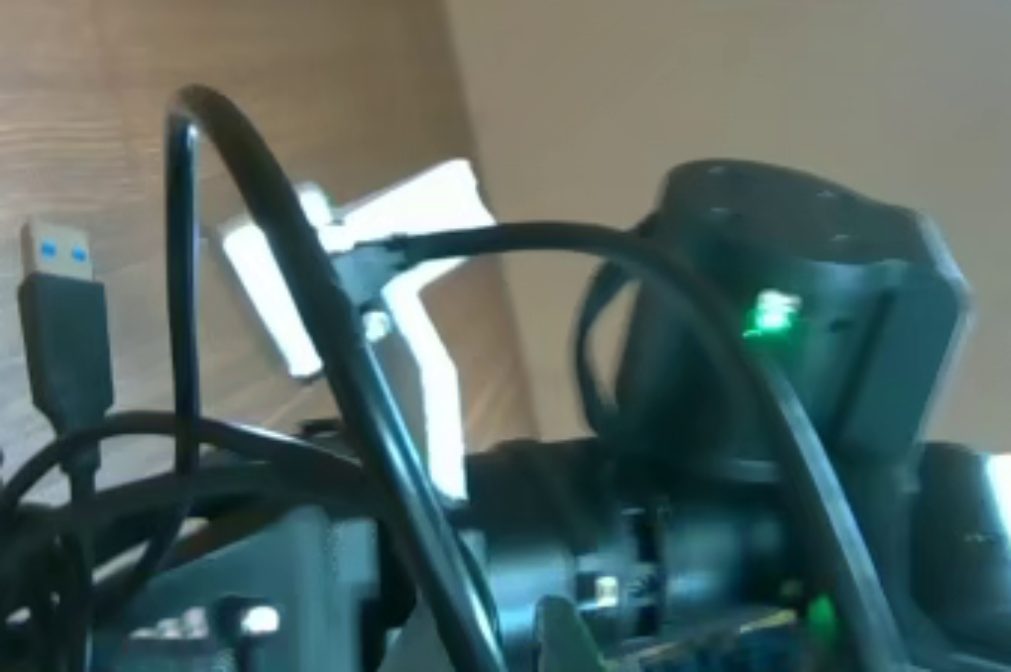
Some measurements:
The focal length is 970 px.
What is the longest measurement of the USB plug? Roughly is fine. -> 0.04 meters.
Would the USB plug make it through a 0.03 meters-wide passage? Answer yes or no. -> Yes.
